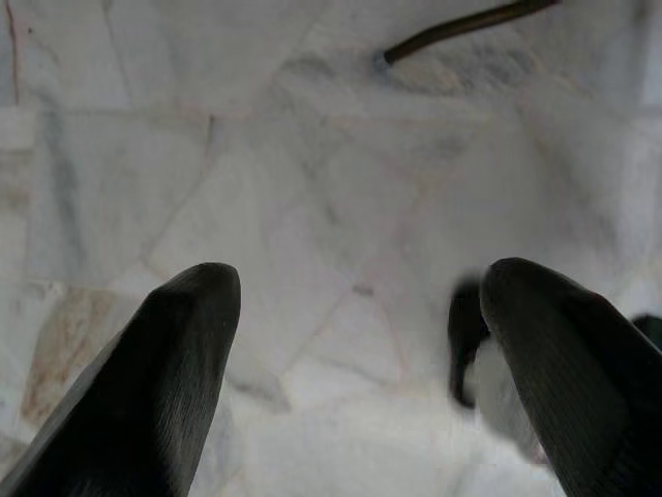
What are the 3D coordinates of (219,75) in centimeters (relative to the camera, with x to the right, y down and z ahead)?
(-21.8, -32.9, 79.8)

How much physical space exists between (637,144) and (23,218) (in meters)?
1.11

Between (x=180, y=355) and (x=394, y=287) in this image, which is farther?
(x=394, y=287)

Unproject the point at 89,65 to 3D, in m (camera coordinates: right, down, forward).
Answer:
(-0.503, -0.372, 0.854)

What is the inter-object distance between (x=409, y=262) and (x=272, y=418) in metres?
0.35

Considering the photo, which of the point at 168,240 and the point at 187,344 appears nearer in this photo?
the point at 187,344

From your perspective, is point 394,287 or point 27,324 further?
point 27,324

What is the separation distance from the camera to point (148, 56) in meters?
0.84

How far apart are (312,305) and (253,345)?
0.404 ft

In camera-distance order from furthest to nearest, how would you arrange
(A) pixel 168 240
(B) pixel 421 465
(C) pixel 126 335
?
(A) pixel 168 240 > (B) pixel 421 465 > (C) pixel 126 335

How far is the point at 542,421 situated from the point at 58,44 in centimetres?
109.7

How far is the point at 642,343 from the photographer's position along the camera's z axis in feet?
0.21

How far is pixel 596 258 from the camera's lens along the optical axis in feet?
2.06

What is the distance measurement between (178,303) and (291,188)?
25.33 inches

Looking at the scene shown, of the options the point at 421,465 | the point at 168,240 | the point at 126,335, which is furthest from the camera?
the point at 168,240

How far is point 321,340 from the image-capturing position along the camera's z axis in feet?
2.26

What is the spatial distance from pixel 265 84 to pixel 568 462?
2.589 ft

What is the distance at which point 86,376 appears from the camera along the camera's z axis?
0.198 feet

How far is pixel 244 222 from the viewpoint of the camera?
0.72 meters

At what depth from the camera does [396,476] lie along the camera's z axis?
664mm

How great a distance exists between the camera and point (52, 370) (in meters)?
0.79

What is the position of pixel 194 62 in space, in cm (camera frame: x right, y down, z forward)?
(-27.2, -36.1, 81.6)

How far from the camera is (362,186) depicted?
684mm
